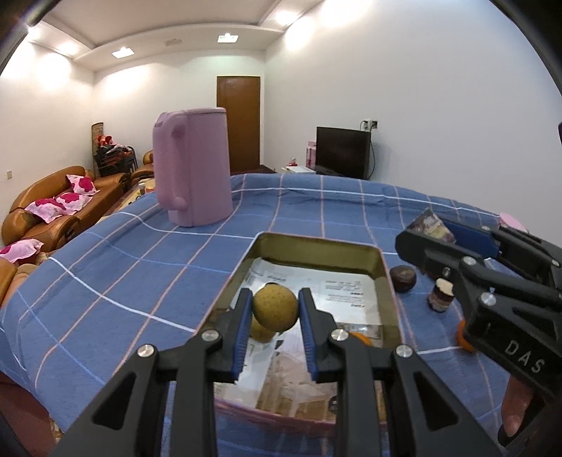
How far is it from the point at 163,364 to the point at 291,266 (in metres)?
0.222

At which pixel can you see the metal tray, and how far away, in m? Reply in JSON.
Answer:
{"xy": [316, 248], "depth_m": 0.256}

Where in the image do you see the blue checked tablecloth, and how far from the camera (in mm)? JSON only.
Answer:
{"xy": [123, 260], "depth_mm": 266}

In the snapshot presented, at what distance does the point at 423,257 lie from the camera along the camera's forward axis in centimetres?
9.3

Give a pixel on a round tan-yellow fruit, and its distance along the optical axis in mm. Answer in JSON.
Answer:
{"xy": [276, 308], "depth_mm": 107}

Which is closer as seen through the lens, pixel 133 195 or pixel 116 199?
pixel 133 195

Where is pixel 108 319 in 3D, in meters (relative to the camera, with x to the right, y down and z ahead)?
(-0.183, 0.087, 0.172)

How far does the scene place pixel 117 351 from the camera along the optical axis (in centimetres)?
14.4

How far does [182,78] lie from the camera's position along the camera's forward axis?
2965 millimetres

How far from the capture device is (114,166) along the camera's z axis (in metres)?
2.791

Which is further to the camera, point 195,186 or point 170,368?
point 195,186

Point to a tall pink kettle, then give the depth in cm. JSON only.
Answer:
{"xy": [193, 167], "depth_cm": 33.2}

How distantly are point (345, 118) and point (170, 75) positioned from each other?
3494 mm

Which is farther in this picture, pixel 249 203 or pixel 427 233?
pixel 249 203

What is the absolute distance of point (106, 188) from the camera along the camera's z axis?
2.219 metres

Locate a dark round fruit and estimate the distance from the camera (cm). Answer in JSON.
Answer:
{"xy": [403, 278], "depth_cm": 22.5}

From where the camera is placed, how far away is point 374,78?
1257mm

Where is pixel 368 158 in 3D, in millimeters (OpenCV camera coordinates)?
(739, -645, 1496)

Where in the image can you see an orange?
[360, 337]

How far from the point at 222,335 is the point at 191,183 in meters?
0.323

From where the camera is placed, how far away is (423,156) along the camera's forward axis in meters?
1.111

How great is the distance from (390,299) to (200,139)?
1.161ft

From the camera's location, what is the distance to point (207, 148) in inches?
13.23
